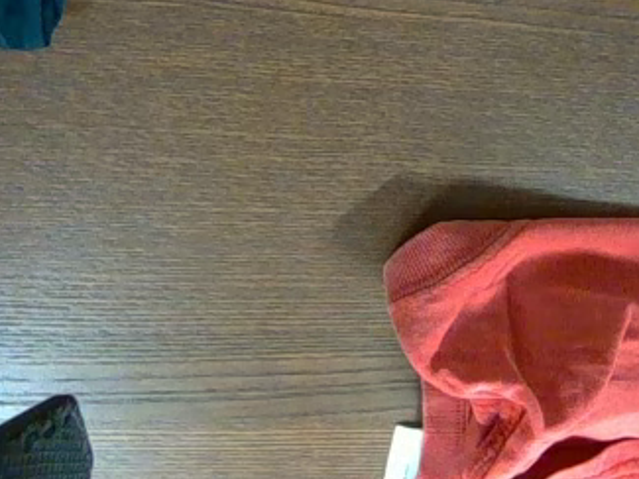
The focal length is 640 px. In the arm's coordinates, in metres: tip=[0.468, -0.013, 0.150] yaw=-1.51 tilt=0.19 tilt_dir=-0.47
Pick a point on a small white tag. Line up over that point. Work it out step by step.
Small white tag: at (407, 436)
Spot straight below the gripper: (363, 171)
Gap right in the image ≈ 0.018 m
Gap up in the image ≈ -0.123 m
Image right, in the arm's axes = (cos(yaw), sin(yaw)) = (cos(-1.51), sin(-1.51)) = (0.061, -0.998)
Image up, in the arm's axes = (-sin(yaw), cos(yaw)) = (0.998, 0.061)
Move = gap right × image right + gap up × image up = 0.018 × (0.061, -0.998) + (-0.123) × (0.998, 0.061) = (-0.122, -0.025) m
New position = tip + move = (0.468, -0.013) + (-0.122, -0.025) = (0.346, -0.038) m
Distance to move = √((-0.122)² + (-0.025)²) = 0.125 m
Lined up already (within 0.02 m)? 0.125 ≥ 0.02, so no
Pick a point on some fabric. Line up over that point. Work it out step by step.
Fabric: at (582, 324)
Spot straight below the gripper: (363, 171)
Gap right in the image ≈ 0.080 m
Gap up in the image ≈ -0.053 m
Image right, in the arm's axes = (cos(yaw), sin(yaw)) = (cos(-1.51), sin(-1.51)) = (0.061, -0.998)
Image up, in the arm's axes = (-sin(yaw), cos(yaw)) = (0.998, 0.061)
Move = gap right × image right + gap up × image up = 0.080 × (0.061, -0.998) + (-0.053) × (0.998, 0.061) = (-0.048, -0.083) m
New position = tip + move = (0.468, -0.013) + (-0.048, -0.083) = (0.420, -0.096) m
Distance to move = √((-0.048)² + (-0.083)²) = 0.096 m
Lined up already (within 0.02 m)? 0.096 ≥ 0.02, so no
